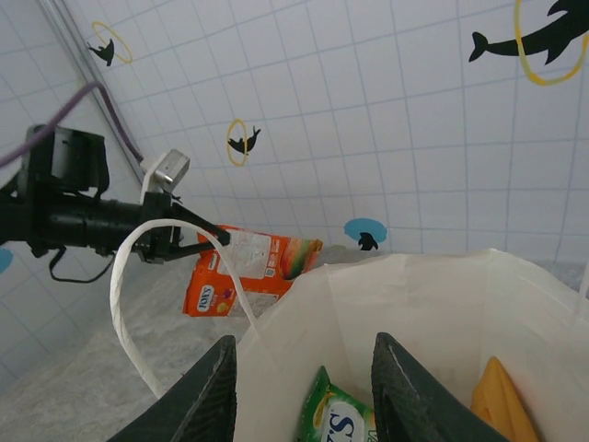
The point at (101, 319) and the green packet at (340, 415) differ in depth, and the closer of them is the green packet at (340, 415).
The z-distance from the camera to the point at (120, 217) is 15.0 in.
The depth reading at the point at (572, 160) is 19.2 in.
